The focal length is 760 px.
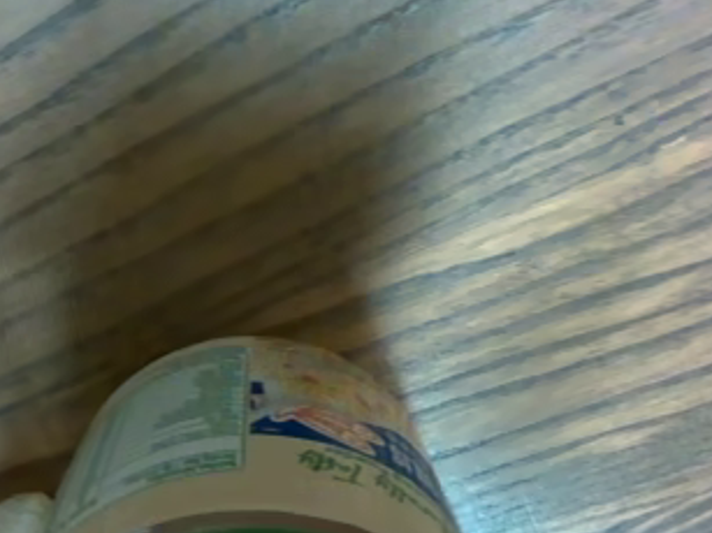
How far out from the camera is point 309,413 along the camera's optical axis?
0.102 metres

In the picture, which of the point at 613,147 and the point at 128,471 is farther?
the point at 613,147

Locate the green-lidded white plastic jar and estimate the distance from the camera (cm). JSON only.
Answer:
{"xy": [223, 436], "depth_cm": 9.2}

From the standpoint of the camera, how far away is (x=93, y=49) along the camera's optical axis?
12.1cm

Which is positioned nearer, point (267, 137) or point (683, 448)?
point (267, 137)

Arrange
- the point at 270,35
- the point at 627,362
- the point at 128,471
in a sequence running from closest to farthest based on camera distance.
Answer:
the point at 128,471, the point at 270,35, the point at 627,362

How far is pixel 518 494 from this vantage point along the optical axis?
15.4 centimetres

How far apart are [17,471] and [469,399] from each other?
0.292ft

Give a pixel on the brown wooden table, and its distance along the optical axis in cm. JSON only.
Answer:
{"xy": [710, 179], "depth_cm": 14.1}

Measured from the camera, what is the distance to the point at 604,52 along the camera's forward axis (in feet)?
0.435

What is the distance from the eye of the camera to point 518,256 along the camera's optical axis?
140 mm

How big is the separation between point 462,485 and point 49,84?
4.24 inches

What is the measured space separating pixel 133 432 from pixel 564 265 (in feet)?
0.273

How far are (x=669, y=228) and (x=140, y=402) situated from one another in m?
0.099

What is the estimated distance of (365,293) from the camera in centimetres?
13.8

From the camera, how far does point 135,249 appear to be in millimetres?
130

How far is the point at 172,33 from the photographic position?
0.400 feet

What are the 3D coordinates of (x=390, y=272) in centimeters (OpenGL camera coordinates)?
(0.6, -0.1, -13.8)

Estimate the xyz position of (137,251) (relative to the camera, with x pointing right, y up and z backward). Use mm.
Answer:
(-39, 3, -130)
